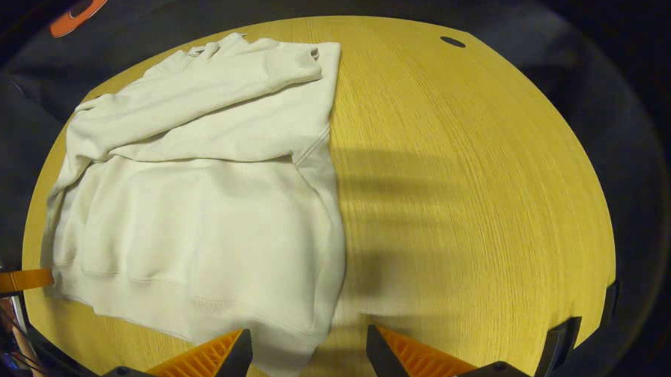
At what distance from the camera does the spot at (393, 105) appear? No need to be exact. 0.25 m
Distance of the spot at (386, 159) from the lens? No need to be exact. 0.21 m
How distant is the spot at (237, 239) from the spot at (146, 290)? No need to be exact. 0.11 m
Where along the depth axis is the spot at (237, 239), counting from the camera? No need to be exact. 0.16 m
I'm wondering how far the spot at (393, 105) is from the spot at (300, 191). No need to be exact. 0.16 m
